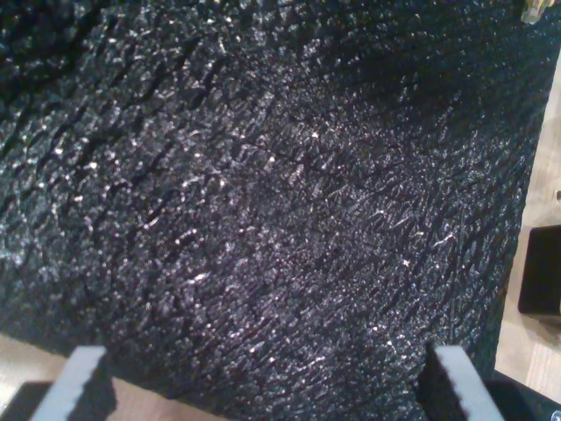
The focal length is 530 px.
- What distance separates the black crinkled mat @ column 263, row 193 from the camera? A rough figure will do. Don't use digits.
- Twenty-three centimetres.
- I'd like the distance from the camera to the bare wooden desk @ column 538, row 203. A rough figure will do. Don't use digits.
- Forty-two centimetres.
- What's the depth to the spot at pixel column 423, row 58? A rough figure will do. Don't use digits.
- Twenty-nine centimetres.
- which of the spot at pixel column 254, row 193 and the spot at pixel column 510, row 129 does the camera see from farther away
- The spot at pixel column 510, row 129.
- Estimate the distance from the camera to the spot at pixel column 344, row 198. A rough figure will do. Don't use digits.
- Twenty-five centimetres.
